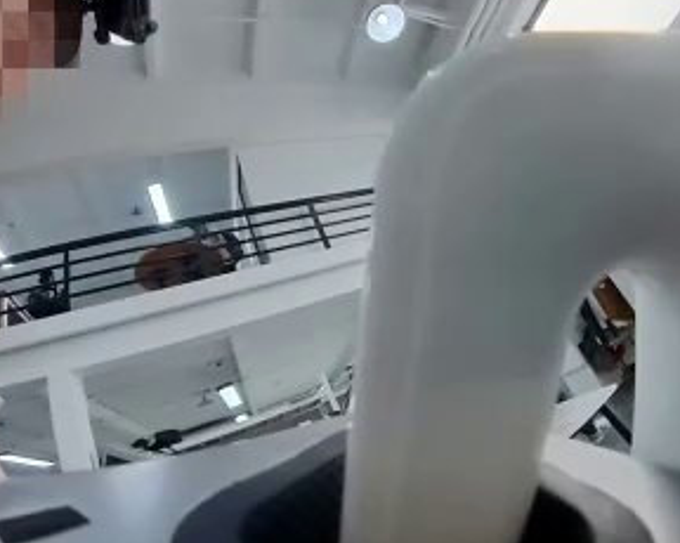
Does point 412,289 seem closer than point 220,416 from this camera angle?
Yes

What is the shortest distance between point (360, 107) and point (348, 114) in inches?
9.19

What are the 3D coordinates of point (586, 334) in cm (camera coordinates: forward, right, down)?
(279.4, 224.1, 64.8)

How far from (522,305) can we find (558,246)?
0.013 m

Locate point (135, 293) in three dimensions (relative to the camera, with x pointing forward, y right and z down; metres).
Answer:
(3.251, -1.891, 0.233)

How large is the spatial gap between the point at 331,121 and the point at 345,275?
213.6 cm

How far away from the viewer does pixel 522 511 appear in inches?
2.50

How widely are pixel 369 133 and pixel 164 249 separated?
266.8 cm

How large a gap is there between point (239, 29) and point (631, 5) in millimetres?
4129

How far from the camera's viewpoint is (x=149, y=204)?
14.985 ft

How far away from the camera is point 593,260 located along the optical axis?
0.188 feet

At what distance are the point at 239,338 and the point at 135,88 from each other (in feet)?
10.365

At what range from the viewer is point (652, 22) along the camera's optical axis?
1860 millimetres

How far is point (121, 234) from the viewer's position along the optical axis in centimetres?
335.1

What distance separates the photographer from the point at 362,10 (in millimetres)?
3552

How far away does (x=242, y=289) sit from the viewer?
298.3 cm

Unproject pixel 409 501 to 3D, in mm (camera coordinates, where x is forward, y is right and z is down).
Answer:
(65, 12, 46)

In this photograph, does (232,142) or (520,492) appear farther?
(232,142)

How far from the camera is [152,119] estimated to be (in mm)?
3773

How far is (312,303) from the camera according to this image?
3.071 m

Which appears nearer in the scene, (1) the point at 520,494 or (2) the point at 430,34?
(1) the point at 520,494
